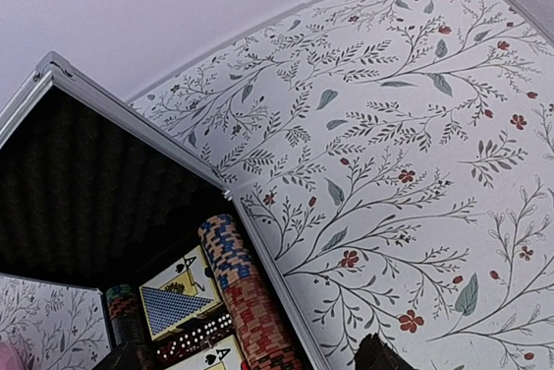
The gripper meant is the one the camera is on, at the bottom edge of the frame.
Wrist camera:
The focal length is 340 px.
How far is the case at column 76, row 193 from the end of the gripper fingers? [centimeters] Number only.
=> 21.0
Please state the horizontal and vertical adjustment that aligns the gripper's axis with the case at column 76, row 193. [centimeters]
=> left: 13.6, down: 2.1
